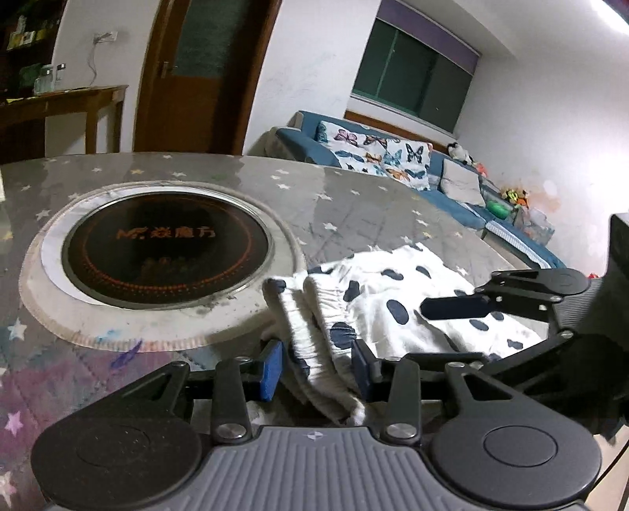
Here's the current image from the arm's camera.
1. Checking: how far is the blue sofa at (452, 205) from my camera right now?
2.31 m.
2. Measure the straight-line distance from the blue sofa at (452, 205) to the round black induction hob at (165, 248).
2.51 m.
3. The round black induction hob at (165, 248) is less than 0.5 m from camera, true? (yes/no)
Yes.
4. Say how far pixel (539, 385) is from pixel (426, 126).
3.47 m.
